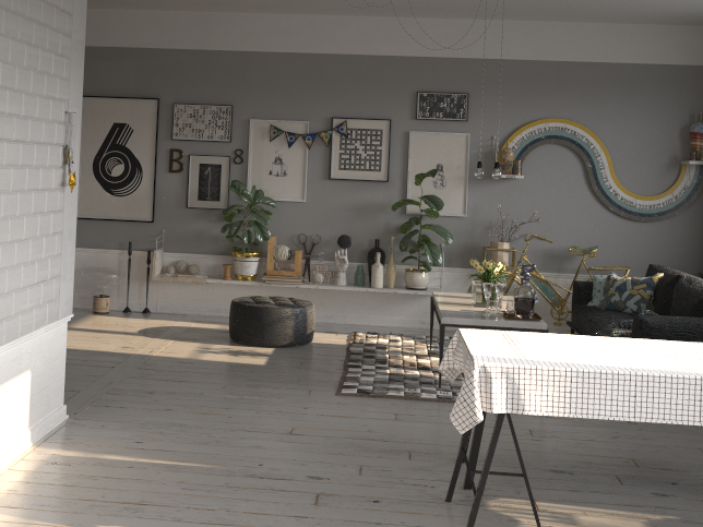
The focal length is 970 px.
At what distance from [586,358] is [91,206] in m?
6.63

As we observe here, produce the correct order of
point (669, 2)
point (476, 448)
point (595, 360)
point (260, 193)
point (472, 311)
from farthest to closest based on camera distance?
point (260, 193) > point (669, 2) > point (472, 311) > point (476, 448) > point (595, 360)

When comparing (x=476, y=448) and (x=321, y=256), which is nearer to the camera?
(x=476, y=448)

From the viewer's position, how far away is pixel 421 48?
9260mm

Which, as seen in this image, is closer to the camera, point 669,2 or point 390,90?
point 669,2

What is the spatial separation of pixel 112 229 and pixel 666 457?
5885mm

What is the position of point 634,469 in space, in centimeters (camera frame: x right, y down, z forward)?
(146, 106, 527)

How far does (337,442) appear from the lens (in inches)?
214

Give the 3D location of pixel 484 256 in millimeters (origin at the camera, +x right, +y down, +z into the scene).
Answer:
(1235, -70, 9175)

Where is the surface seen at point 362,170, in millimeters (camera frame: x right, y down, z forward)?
(111, -901, 9370)

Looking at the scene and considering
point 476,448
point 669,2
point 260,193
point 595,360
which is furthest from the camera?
point 260,193

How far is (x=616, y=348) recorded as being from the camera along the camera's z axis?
424 centimetres

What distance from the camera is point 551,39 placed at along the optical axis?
30.2 feet

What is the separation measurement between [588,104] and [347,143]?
91.6 inches

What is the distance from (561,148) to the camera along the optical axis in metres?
9.30

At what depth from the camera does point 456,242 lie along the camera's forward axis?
9421 millimetres

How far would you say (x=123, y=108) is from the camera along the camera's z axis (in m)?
9.40

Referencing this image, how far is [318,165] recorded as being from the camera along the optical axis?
9.40 m

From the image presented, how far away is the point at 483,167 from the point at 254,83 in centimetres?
237

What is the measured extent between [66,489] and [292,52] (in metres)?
5.82

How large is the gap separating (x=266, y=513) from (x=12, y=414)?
1428mm

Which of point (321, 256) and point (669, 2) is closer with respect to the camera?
point (669, 2)

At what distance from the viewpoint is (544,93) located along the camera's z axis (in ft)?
30.4
